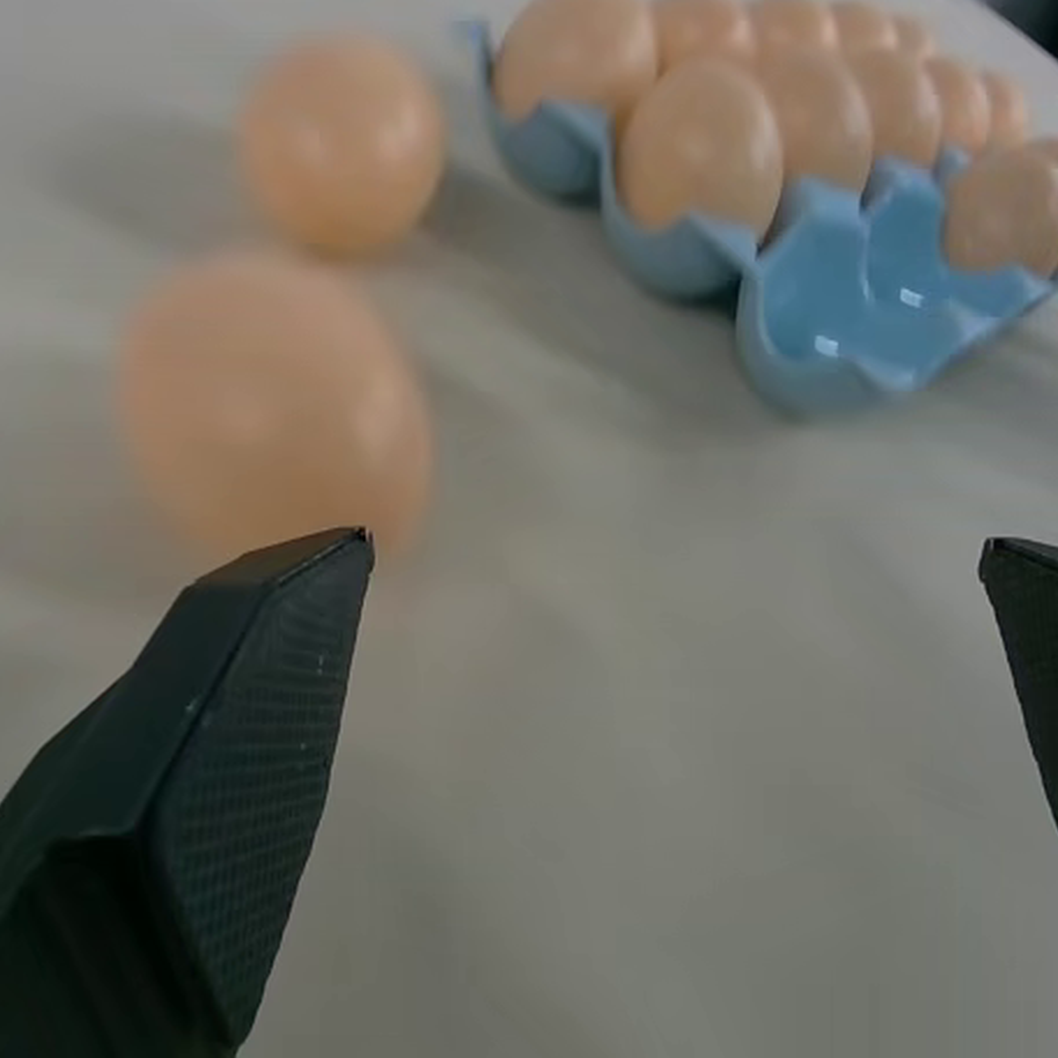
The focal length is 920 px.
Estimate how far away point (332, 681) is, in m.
0.089
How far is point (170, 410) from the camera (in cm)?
11.6
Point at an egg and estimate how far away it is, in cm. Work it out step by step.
Pixel: (700, 142)
Edge pixels: (619, 141), (781, 148)
Span in the image = √((781 - 619)² + (148 - 141)²) = 162 px
Actual span ≈ 3.8 cm
Distance = focal length · actual span / span in the image = 920 · 3.8 / 162 = 21.6 cm
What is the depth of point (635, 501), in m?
0.169
